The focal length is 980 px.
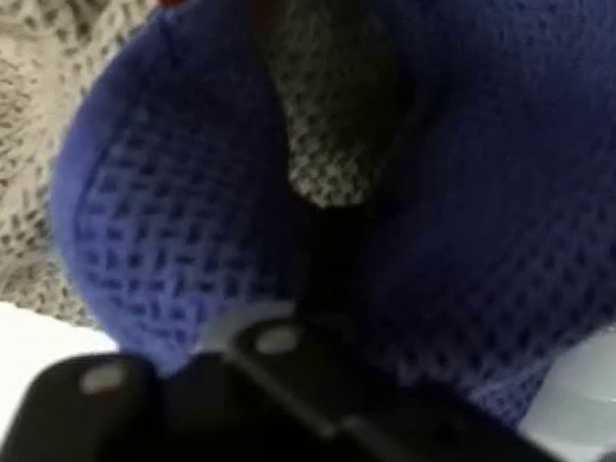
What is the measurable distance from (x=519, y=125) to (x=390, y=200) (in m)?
0.04

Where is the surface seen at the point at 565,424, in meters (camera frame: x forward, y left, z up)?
(0.336, -0.088, -0.066)

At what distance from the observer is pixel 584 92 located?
18.6 centimetres

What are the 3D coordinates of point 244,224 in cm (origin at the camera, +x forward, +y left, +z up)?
(16.3, 1.0, 0.1)

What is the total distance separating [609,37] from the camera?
186 millimetres

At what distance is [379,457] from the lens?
3.61 inches

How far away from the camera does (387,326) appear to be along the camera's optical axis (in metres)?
0.16

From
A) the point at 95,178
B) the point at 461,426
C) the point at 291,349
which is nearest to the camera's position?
the point at 461,426

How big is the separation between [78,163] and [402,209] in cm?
7.2

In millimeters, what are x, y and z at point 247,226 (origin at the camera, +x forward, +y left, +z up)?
(164, 9, 1)

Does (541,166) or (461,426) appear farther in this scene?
(541,166)

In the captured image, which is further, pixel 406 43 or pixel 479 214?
pixel 406 43

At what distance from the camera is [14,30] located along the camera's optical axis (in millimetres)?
199

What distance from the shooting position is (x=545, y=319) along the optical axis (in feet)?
0.52

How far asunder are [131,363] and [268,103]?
0.09m

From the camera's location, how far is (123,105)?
0.545 ft

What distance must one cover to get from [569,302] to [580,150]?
0.03 metres

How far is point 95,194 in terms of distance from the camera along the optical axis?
0.528 feet

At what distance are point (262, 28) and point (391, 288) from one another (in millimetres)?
60

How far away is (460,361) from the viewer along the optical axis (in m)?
0.16

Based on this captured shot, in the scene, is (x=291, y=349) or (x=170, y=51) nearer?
(x=291, y=349)

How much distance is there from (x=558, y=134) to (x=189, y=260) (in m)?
0.07

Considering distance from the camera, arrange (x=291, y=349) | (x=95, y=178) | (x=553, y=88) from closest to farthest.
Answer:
(x=291, y=349) → (x=95, y=178) → (x=553, y=88)
